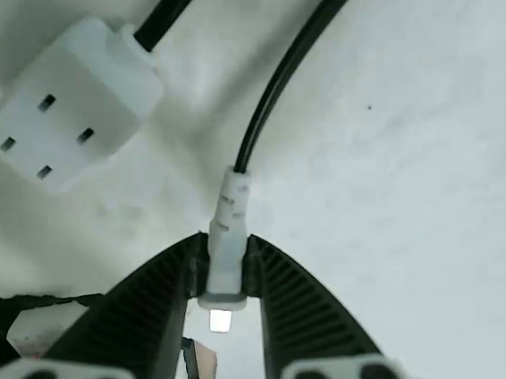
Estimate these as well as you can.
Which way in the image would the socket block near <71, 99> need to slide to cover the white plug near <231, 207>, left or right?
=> right
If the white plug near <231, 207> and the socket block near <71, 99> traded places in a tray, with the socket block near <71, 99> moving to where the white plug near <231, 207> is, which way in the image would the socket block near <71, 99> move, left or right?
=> right
